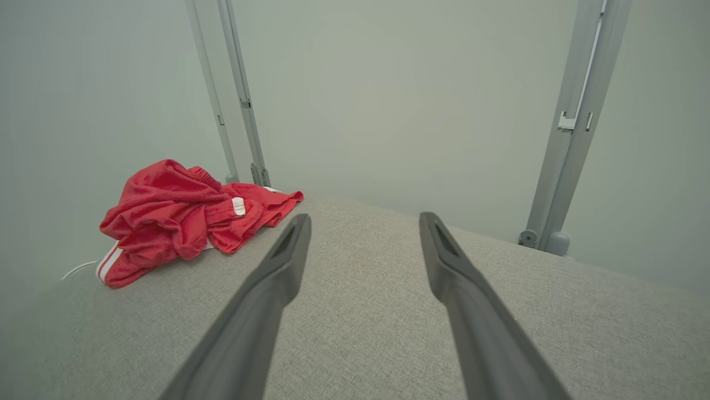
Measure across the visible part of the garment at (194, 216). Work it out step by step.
Physical size ≈ 13.0 cm
Edge pixels: (178, 162), (204, 249)
Size in the image = √((204 - 178)² + (249 - 162)²) = 91 px
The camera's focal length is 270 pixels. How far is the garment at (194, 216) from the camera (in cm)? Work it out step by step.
Depth = focal length × physical size / size in the image = 270 × 13.0 / 91 = 38.6 cm
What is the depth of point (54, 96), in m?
0.605
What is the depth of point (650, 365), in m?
0.207
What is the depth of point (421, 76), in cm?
63.3
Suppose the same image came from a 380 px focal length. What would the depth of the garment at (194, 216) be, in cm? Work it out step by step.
Depth = focal length × physical size / size in the image = 380 × 13.0 / 91 = 54.3 cm
